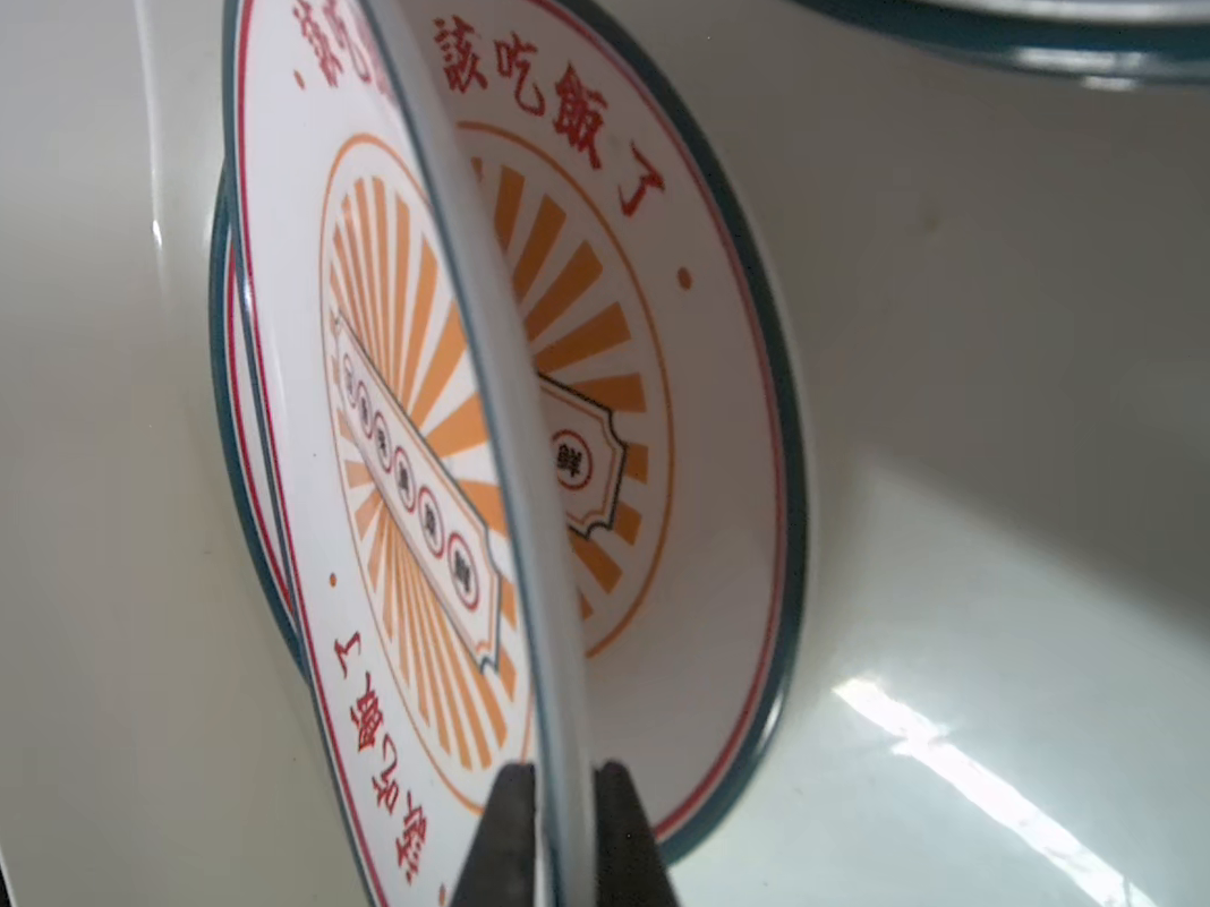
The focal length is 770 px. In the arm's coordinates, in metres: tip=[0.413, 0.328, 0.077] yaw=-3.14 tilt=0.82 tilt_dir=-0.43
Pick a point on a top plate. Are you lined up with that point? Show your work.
Top plate: pixel (304, 354)
Going straight down, the gripper lands at: (747, 653)
Gap right in the picture ≈ -0.113 m
Gap up in the picture ≈ 0.038 m
Picture right, in the arm's axes = (cos(yaw), sin(yaw)) = (cos(-3.14), sin(-3.14)) = (-1.000, -0.002)
Picture up, in the arm's axes = (-sin(yaw), cos(yaw)) = (0.002, -1.000)
Move = gap right × picture right + gap up × picture up = -0.113 × (-1.000, -0.002) + 0.038 × (0.002, -1.000) = (0.113, -0.038) m
New position = tip + move = (0.413, 0.328) + (0.113, -0.038) = (0.526, 0.290) m
Distance to move = √(0.113² + (-0.038)²) = 0.119 m
Lined up (within 0.02 m)? 0.119 ≥ 0.02, so no
